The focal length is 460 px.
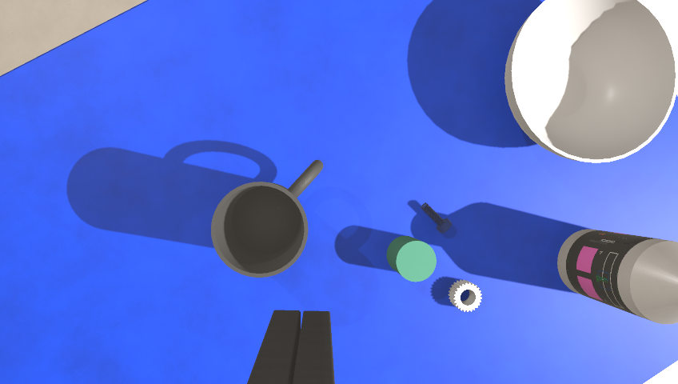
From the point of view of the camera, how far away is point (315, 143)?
17.72 inches

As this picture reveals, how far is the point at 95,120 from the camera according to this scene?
42.8 cm

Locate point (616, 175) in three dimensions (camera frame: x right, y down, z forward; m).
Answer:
(0.291, -0.017, 0.484)

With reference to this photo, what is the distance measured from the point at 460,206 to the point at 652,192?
21.1cm

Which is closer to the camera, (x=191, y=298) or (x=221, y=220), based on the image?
(x=221, y=220)

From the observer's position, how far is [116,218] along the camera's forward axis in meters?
0.431

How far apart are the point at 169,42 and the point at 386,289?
1.037ft

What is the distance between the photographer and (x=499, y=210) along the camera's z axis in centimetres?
47.1

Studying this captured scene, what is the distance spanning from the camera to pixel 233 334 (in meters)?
0.444

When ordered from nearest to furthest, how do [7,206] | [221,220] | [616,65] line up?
[221,220] → [7,206] → [616,65]

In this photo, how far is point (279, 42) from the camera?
44.5 cm

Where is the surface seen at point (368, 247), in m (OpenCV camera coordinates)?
(0.029, 0.055, 0.457)

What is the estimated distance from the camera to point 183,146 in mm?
437

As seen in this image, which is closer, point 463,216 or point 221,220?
point 221,220

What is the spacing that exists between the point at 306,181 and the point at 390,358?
0.710ft

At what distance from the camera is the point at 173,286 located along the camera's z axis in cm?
43.8

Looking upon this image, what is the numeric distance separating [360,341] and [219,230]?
0.192 metres
